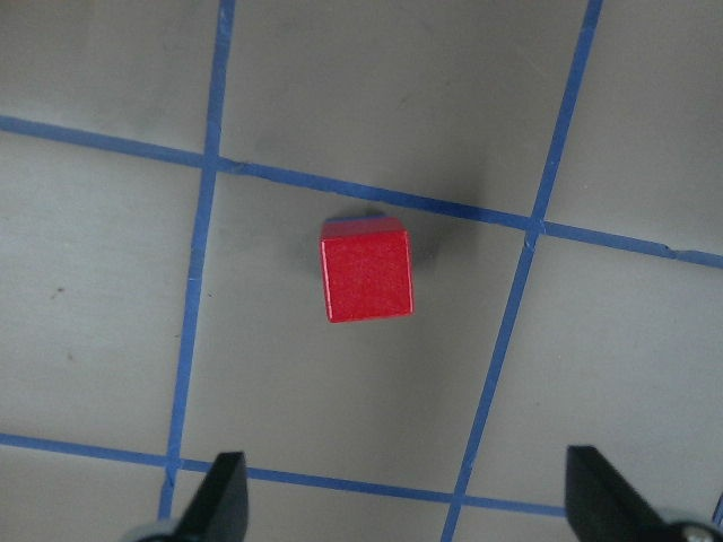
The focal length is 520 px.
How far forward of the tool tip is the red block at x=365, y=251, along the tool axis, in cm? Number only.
16.6
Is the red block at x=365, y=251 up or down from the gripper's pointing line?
up
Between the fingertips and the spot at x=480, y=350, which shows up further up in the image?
the spot at x=480, y=350
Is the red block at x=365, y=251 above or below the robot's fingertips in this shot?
above
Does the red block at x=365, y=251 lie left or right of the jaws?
left
